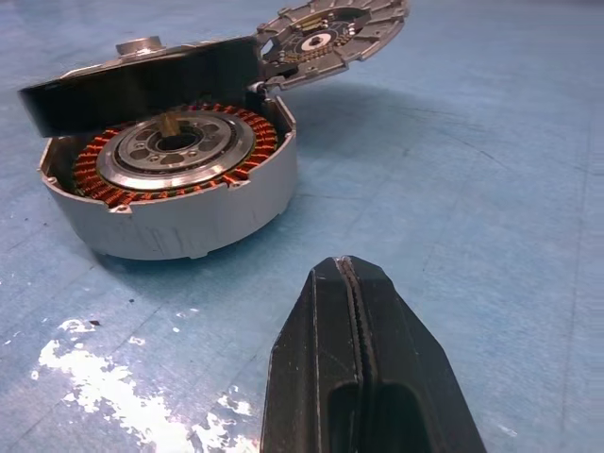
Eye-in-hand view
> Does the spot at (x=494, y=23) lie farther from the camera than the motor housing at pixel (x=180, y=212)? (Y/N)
Y
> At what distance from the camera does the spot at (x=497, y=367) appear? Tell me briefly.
Looking through the camera, the spot at (x=497, y=367) is about 10.7 cm away.
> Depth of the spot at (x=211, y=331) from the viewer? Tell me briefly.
The camera is separated from the spot at (x=211, y=331) by 11.9 cm.
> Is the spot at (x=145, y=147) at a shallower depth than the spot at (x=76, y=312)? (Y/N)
N
